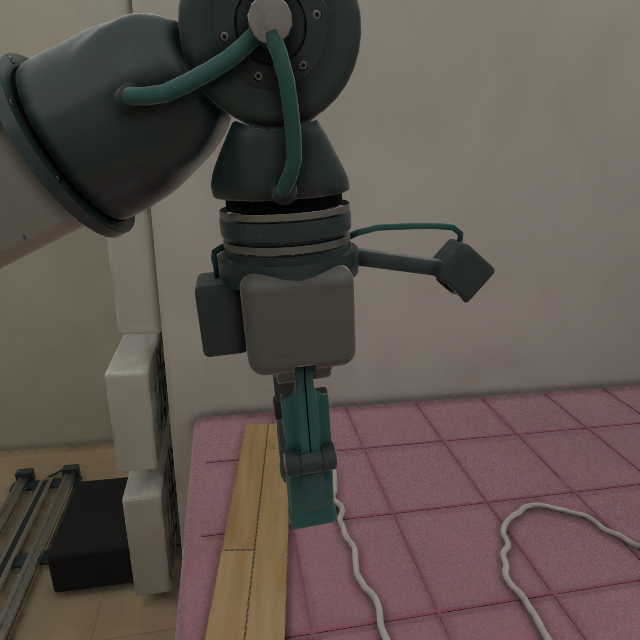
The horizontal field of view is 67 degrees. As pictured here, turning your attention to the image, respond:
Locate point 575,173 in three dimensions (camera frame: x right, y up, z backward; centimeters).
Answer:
(72.9, 41.8, -137.2)

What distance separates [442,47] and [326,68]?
3.920 feet

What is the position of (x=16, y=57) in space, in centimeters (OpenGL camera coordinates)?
(-12.6, 10.9, -19.9)

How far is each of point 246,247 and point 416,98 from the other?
1167 millimetres

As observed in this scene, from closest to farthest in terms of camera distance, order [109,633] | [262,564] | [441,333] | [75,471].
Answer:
[262,564] < [441,333] < [109,633] < [75,471]

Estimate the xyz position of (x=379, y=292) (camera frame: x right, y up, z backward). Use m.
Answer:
(0.172, 0.079, -1.388)

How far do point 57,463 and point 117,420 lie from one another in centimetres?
129.1

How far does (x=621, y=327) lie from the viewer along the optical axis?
1.600m

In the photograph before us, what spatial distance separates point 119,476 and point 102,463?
153 mm

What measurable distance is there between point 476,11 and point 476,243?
0.578m

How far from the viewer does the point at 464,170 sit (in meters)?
1.307

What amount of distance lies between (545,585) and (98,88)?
3.516 ft

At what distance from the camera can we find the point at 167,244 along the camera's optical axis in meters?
1.228

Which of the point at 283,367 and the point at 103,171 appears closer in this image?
the point at 103,171

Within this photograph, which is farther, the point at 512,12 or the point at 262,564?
the point at 512,12

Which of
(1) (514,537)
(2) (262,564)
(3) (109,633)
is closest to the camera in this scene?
(2) (262,564)

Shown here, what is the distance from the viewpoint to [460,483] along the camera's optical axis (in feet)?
3.866

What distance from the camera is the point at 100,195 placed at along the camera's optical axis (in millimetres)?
199

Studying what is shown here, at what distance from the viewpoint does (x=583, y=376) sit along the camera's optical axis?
5.394 ft

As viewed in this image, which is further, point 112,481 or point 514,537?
point 112,481

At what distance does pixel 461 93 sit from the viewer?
1.233 m

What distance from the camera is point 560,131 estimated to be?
1319mm

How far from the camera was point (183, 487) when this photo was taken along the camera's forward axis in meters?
1.498
